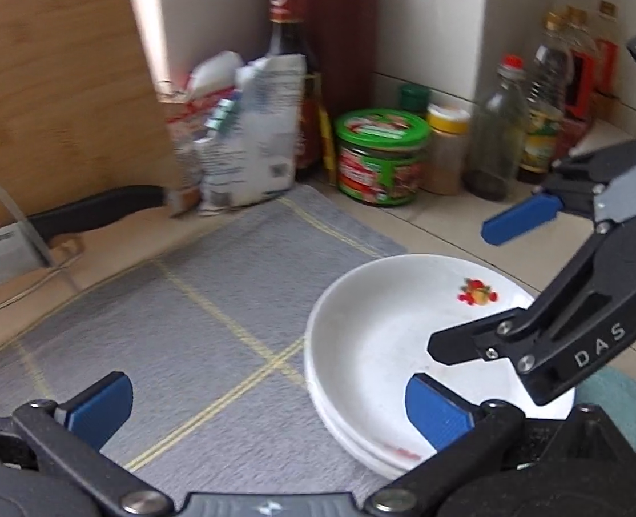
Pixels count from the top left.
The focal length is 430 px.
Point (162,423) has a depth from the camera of 251 millimeters.
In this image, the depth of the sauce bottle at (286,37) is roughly 407 millimeters.
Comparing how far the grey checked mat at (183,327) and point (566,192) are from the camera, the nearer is point (566,192).
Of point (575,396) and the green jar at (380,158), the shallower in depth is point (575,396).
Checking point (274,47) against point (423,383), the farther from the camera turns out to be point (274,47).
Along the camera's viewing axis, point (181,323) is 320 millimeters out.
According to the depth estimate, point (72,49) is 285 millimeters from the camera.
